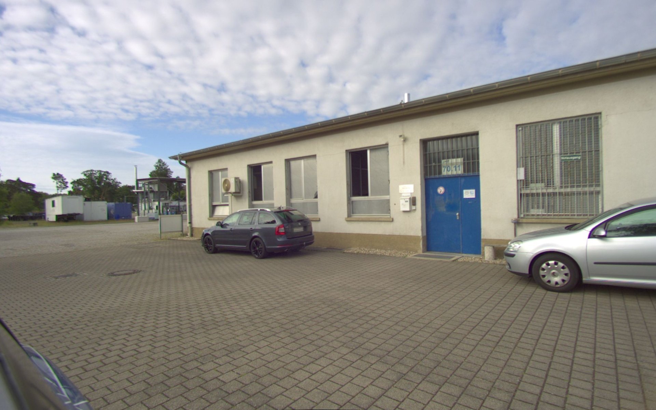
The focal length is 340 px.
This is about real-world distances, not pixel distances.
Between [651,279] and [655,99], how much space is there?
4101mm

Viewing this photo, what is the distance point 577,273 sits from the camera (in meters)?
5.27

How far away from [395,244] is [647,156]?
5.95 m

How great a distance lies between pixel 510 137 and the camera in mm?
8300

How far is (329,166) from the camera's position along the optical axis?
11.9 metres

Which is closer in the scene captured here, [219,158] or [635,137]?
[635,137]

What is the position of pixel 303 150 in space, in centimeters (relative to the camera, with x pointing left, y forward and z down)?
(74, 1267, -193)

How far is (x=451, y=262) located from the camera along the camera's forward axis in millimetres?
8607

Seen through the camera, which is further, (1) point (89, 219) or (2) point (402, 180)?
(1) point (89, 219)

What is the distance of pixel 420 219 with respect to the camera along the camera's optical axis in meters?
9.82

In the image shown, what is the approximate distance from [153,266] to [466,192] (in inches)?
376

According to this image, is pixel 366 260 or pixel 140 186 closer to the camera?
pixel 366 260

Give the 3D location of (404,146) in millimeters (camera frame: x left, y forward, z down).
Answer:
(-2426, 10102, -1657)

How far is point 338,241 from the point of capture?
11.7 meters

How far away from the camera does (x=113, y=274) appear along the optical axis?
9733mm

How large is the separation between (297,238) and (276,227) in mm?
711

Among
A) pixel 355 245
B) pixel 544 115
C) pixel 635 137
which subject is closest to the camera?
pixel 635 137

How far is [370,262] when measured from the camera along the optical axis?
30.5 ft

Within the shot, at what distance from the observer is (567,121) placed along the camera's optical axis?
7.71 metres

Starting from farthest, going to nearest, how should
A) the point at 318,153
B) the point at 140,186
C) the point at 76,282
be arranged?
1. the point at 140,186
2. the point at 318,153
3. the point at 76,282

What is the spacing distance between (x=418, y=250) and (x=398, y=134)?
3.39m

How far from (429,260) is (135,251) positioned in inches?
474

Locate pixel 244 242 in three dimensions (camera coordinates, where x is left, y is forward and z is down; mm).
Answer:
(2367, 10246, 1128)
